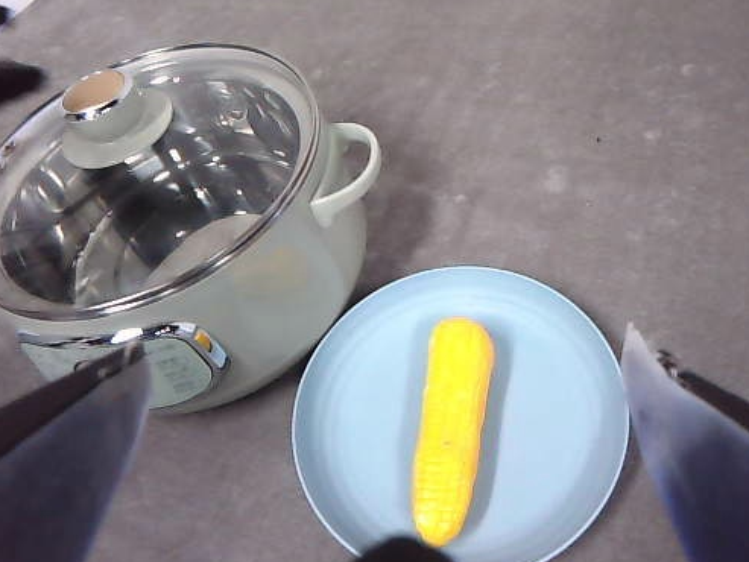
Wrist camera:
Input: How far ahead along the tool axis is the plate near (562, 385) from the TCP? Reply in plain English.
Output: Roughly 0.243 meters ahead of the tips.
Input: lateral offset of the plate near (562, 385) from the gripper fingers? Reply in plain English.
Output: About 0.106 meters right.
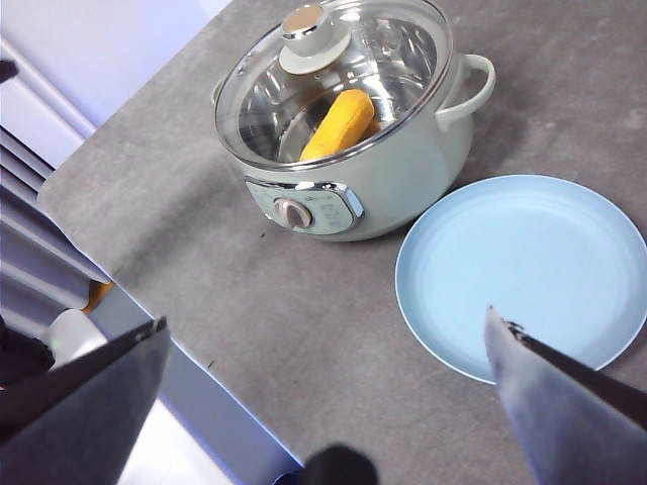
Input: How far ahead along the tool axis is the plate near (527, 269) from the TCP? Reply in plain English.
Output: Roughly 0.250 meters ahead of the tips.
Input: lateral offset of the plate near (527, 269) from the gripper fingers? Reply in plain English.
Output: About 0.172 meters right.
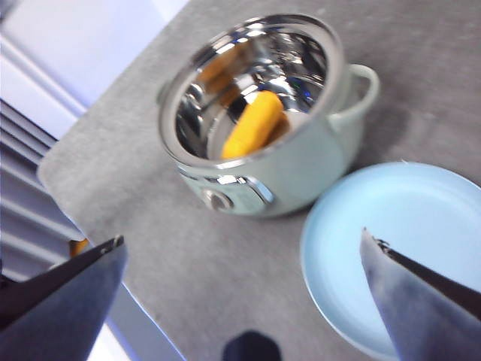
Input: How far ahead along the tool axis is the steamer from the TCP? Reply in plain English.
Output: Roughly 0.227 meters ahead of the tips.
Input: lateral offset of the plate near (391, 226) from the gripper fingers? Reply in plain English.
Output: About 0.158 meters right.
